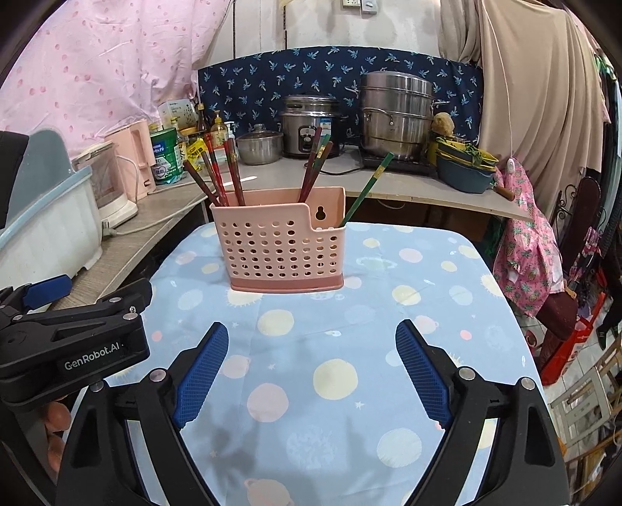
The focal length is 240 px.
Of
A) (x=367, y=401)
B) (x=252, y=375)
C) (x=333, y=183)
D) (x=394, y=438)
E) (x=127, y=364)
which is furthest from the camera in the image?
(x=333, y=183)

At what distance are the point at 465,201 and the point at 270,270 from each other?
62.1cm

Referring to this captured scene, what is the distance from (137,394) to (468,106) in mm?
1289

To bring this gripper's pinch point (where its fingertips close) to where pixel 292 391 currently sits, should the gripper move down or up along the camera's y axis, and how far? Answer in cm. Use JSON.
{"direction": "down", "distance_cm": 11.0}

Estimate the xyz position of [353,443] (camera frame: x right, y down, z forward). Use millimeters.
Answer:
(42, 185, 192)

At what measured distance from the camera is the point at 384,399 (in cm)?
22.9

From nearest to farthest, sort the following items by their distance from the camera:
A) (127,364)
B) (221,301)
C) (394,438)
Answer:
1. (127,364)
2. (394,438)
3. (221,301)

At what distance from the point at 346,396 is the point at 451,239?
42.7 centimetres

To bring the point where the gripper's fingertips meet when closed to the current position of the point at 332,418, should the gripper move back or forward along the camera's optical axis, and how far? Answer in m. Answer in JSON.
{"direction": "forward", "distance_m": 0.087}

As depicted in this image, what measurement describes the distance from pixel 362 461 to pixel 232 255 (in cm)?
31.5

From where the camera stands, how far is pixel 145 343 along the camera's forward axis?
0.246 ft

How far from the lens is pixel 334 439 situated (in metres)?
0.197

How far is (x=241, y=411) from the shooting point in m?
0.222

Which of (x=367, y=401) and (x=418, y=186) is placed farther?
(x=418, y=186)

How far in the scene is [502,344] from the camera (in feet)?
0.849

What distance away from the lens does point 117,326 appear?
0.065m

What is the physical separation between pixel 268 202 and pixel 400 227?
321mm

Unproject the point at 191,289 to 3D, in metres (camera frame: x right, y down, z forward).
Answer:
(-0.209, 0.047, 0.379)

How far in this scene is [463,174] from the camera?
2.069 ft

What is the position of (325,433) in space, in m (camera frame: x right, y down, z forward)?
(0.013, 0.177, 0.203)

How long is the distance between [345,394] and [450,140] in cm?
96.1

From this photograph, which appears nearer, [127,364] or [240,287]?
[127,364]

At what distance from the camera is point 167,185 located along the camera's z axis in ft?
2.204

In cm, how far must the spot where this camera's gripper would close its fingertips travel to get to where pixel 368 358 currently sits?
17.9

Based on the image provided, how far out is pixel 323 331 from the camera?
12.20 inches

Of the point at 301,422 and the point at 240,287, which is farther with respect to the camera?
the point at 240,287

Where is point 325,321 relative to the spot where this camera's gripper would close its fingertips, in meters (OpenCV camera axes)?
(0.016, 0.045, 0.195)
